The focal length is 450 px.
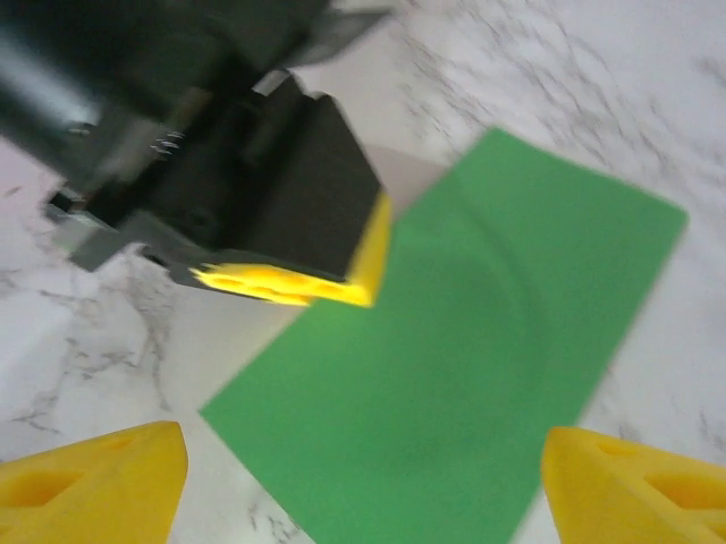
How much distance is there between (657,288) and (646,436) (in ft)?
0.206

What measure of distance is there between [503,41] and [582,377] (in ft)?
0.680

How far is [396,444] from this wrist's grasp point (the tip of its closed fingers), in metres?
0.064

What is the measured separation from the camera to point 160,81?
2.94 inches

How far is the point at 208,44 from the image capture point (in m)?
0.080

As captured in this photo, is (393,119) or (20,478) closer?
(20,478)

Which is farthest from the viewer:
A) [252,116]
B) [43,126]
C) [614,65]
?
[614,65]

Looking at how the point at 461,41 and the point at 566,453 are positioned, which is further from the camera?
the point at 461,41

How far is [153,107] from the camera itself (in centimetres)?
7.4

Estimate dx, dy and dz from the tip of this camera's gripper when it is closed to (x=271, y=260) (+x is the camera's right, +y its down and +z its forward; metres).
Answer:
(-0.023, -0.040, 0.018)

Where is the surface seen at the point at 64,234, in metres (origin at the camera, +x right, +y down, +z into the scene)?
(-0.081, -0.011, 0.120)

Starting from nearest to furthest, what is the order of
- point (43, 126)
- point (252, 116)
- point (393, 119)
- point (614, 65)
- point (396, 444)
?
point (43, 126), point (252, 116), point (396, 444), point (393, 119), point (614, 65)

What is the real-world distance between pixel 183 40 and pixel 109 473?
0.073 metres

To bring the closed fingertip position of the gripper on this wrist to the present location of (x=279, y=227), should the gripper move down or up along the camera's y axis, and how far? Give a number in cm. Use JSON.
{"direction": "up", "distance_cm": 4.8}

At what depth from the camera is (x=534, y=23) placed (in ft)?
0.908

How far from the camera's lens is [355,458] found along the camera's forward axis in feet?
0.491

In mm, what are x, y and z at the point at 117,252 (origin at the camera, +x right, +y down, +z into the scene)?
(-65, -6, 117)

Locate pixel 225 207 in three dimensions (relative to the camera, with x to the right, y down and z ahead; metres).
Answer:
(-0.035, -0.017, 0.112)

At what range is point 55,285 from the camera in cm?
18.5

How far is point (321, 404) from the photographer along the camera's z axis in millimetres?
159

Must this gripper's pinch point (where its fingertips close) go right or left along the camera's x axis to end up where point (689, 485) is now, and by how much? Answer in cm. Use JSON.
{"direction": "right", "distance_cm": 5.1}

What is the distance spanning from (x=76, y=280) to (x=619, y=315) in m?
0.223

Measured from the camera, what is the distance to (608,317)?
175mm

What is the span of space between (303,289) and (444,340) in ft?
0.217

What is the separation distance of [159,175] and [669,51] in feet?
0.980

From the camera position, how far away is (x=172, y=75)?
0.076m

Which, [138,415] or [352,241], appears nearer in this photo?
[352,241]
